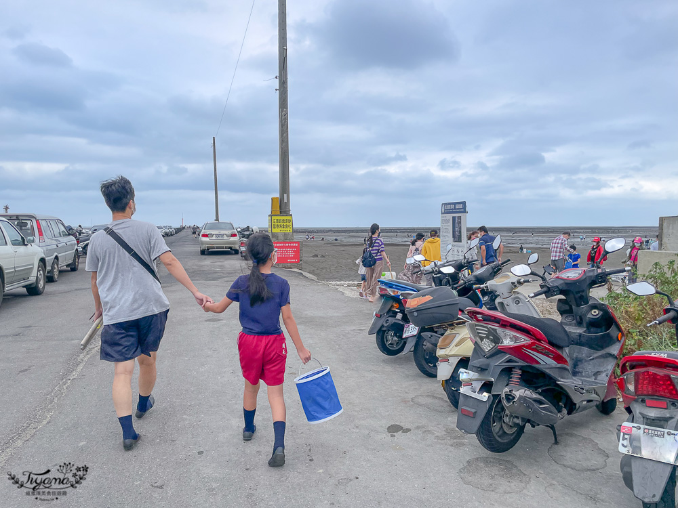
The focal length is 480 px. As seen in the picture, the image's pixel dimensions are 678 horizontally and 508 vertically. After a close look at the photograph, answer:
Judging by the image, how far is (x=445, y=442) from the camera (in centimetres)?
405

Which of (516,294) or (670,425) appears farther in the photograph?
(516,294)

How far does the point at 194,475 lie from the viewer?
136 inches

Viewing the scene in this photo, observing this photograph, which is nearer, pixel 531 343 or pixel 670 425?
pixel 670 425

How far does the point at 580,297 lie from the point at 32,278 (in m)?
11.4

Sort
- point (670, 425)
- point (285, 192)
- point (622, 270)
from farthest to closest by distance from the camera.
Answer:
point (285, 192), point (622, 270), point (670, 425)

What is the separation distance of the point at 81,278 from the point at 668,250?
50.2 ft

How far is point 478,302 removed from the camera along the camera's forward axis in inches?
239

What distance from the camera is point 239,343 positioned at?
3697mm

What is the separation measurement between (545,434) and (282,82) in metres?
16.1

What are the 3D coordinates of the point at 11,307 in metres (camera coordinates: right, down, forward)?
(-6.82, 1.11, 10.09)

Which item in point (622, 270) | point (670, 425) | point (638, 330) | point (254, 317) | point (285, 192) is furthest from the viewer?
point (285, 192)

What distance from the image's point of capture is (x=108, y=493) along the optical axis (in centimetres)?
321

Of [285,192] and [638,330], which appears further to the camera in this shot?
[285,192]

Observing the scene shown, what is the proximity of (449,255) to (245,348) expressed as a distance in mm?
9378

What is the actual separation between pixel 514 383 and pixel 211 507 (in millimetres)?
2360

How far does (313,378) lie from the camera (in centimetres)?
366

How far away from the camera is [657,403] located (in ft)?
9.55

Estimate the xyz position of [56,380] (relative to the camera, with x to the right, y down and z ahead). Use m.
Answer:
(-3.21, 1.44, 5.50)

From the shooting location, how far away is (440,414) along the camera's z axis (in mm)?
4688

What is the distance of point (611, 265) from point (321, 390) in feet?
87.4

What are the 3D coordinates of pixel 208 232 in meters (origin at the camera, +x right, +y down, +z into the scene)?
(-6.35, -1.04, 23.58)

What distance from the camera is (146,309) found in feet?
12.9
